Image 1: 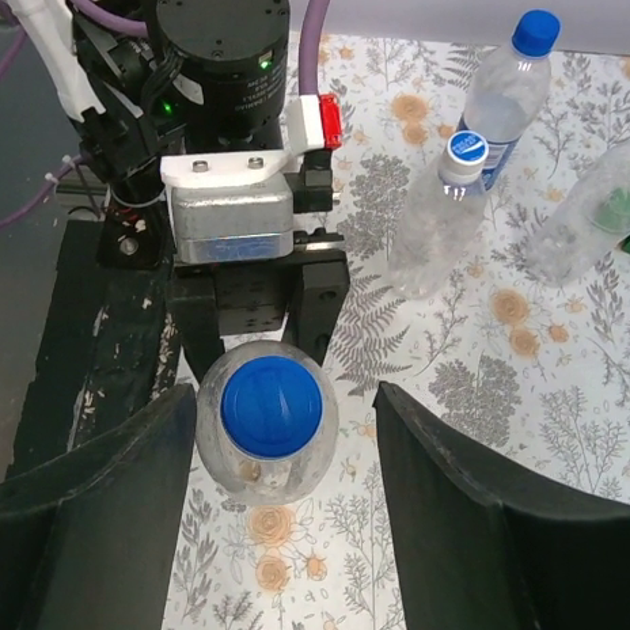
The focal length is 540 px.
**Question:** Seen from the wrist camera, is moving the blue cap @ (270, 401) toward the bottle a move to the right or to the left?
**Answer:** right

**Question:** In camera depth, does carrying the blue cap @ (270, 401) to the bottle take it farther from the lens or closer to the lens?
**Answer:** farther

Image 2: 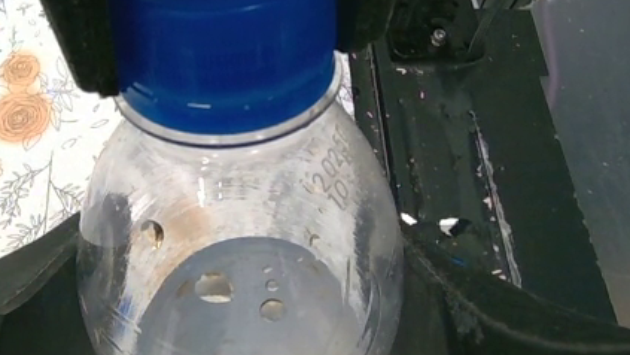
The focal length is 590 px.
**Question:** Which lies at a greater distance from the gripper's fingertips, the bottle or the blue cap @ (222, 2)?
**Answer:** blue cap

